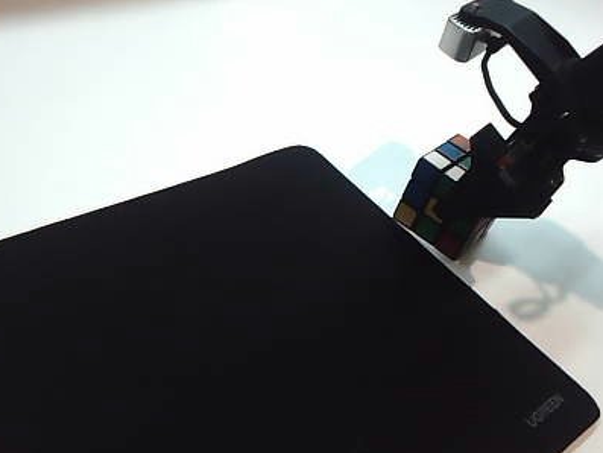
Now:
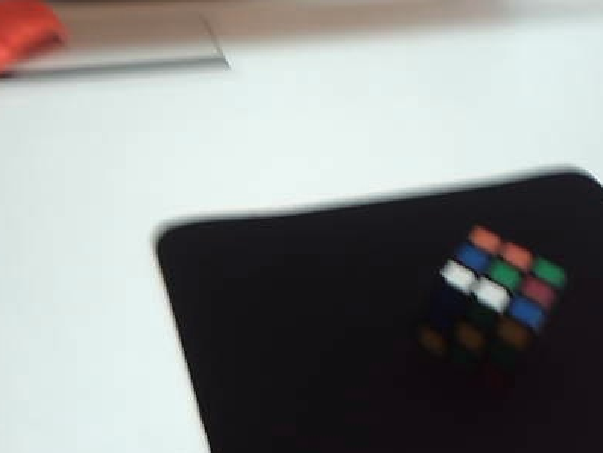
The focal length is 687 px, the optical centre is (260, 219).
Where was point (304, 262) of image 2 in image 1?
[13, 302]
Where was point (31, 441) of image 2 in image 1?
out of view
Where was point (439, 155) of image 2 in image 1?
[159, 146]
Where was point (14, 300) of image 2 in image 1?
out of view
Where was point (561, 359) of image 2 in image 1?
[303, 354]
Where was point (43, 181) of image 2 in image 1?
out of view
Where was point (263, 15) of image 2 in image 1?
out of view
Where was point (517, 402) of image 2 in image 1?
[266, 414]
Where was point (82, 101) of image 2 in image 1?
out of view
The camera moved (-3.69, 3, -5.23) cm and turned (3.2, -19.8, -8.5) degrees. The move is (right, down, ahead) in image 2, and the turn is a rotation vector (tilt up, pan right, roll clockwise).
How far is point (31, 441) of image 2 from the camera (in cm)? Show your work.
Same point in image 1: out of view, so can't triangulate
Depth by eye ≈ 36.4 cm
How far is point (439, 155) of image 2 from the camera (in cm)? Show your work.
Same point in image 1: (159, 146)
Lens distortion: small
Without the rotation = (159, 146) rotated by (-3.2, 19.8, 8.5) degrees = (407, 188)
Shift in y = 188 − 155 = 33 px
Pixels from centre = 188 − 219 = -31 px
Depth = (focal length × move down − pixels from centre × move ahead) ÷ shift = (687 × 3 − (-31) × (-5.23)) ÷ 33 = (2061 − 162.13) ÷ 33 = 1898.87 ÷ 33 = 57.5 cm
